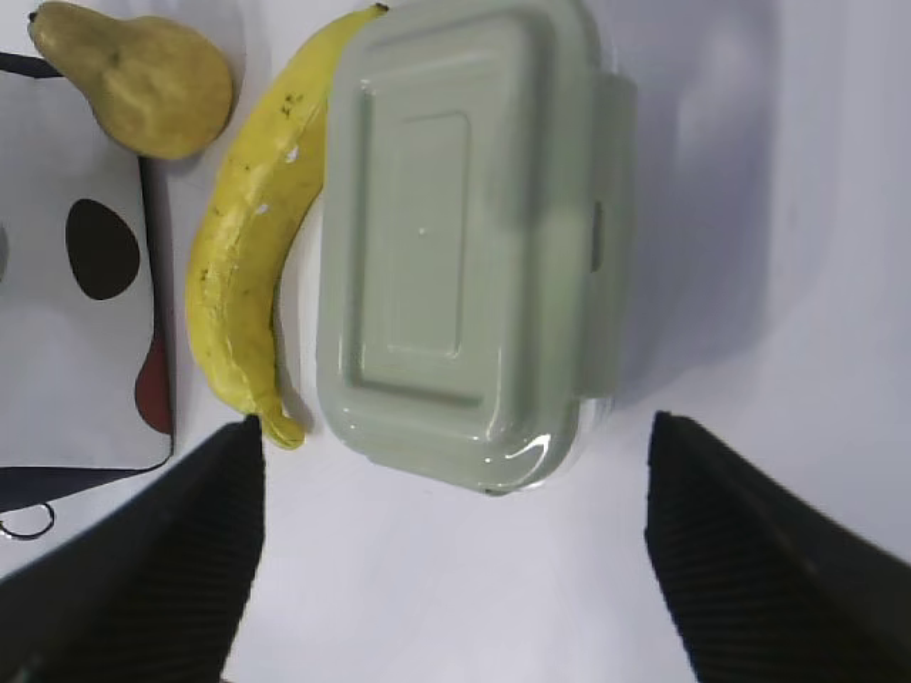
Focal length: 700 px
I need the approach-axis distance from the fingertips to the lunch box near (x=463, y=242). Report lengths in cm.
8.6 cm
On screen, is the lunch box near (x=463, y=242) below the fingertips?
No
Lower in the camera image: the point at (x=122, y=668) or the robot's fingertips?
The point at (x=122, y=668)
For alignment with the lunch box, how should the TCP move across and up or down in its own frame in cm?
Right: 0.5 cm; up: 1.1 cm
